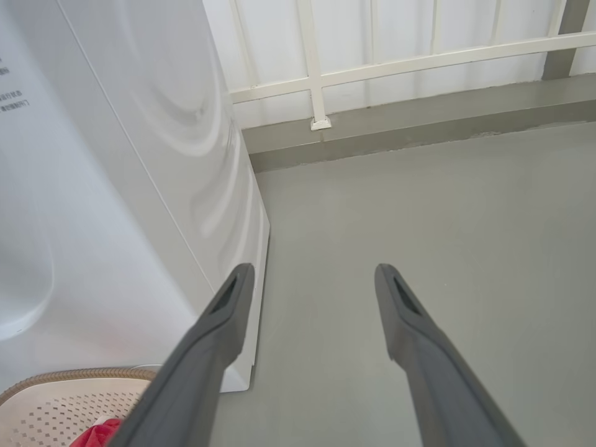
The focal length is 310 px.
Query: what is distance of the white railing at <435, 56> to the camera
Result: 105.2 cm
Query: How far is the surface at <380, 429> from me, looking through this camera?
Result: 40.0 cm
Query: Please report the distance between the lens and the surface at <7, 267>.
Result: 31.8 cm
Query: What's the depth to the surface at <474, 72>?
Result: 118.4 cm
